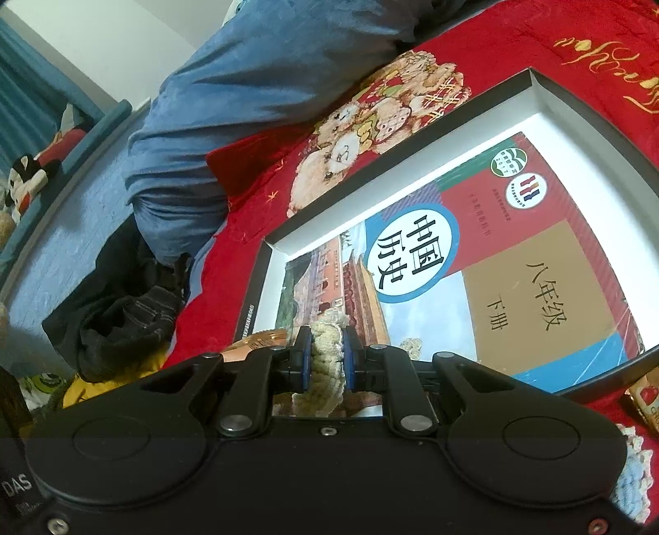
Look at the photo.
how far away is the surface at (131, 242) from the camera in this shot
68.0 cm.

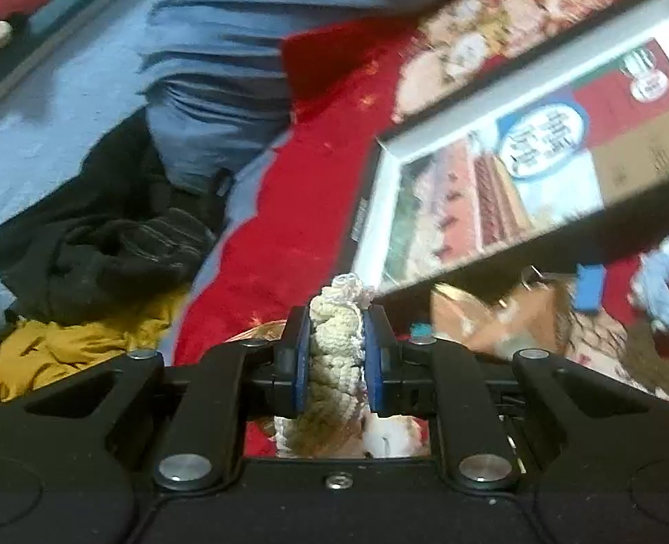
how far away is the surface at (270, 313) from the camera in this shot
48.7 cm.

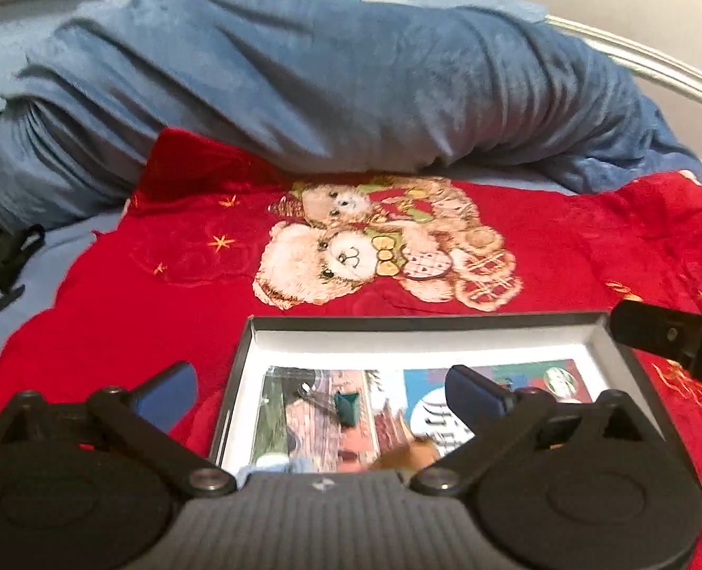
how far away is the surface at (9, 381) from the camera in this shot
23.2 cm.

